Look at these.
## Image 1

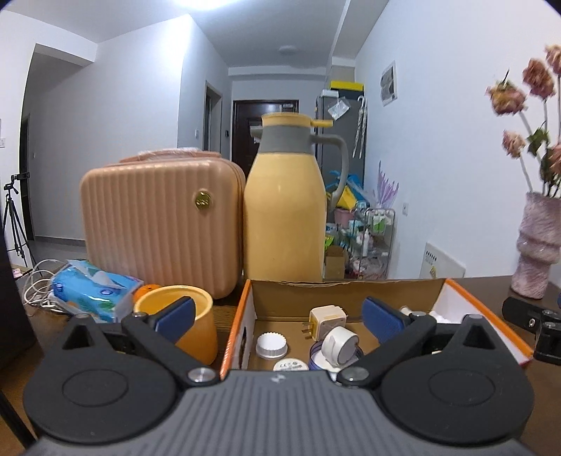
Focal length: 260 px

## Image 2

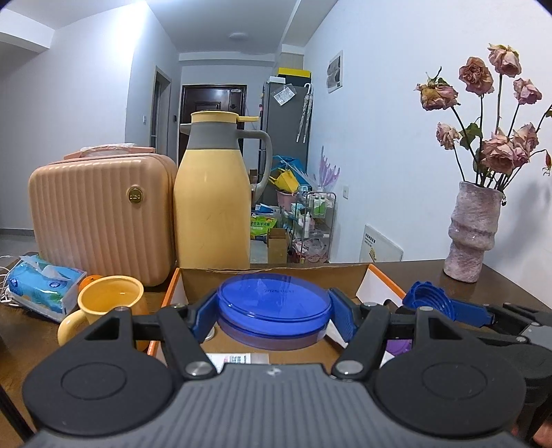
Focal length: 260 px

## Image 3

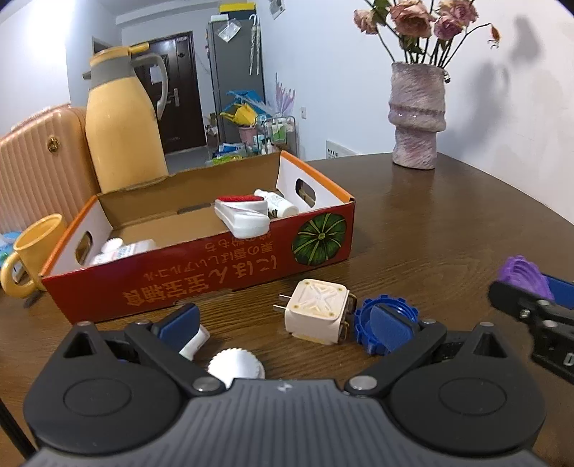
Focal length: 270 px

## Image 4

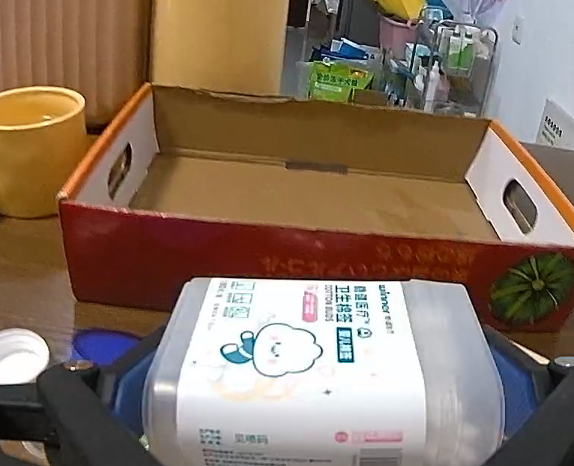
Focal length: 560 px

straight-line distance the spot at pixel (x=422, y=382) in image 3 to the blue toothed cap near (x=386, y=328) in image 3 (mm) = 66
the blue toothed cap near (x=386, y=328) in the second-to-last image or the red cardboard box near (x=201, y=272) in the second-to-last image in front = blue toothed cap
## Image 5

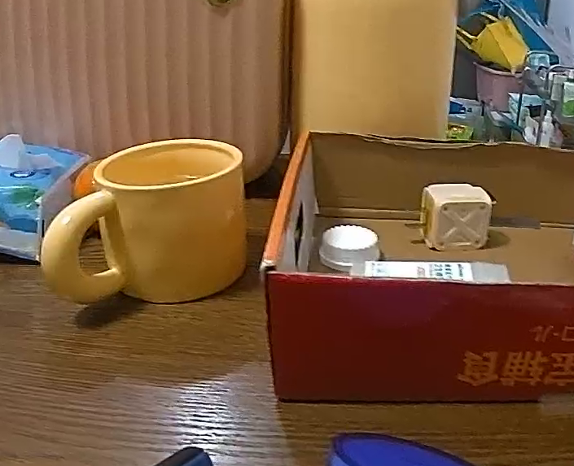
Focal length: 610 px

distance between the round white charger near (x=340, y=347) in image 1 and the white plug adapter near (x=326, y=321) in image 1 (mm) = 63
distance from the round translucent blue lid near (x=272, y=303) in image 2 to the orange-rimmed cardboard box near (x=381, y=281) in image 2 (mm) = 317
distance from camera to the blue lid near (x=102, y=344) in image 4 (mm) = 257
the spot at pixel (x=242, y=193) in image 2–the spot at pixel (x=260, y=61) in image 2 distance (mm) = 4454
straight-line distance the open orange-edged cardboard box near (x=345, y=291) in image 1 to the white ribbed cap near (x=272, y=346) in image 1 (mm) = 138
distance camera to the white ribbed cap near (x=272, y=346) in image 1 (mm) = 304
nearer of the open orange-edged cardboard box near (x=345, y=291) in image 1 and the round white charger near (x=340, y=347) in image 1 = round white charger
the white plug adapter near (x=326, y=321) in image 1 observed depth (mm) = 324
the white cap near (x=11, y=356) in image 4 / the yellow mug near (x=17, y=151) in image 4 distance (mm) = 171
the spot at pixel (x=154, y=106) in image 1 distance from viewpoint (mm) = 2275
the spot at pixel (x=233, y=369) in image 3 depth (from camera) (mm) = 168
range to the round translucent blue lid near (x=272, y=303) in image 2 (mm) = 129
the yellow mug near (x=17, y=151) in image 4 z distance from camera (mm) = 373
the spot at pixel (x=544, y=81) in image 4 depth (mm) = 1529
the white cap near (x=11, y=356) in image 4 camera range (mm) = 265
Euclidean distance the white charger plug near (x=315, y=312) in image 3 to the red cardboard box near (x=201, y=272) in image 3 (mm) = 109
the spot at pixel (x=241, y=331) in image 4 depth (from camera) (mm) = 111
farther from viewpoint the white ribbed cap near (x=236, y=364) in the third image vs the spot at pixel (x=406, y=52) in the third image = spot at pixel (x=406, y=52) in the third image
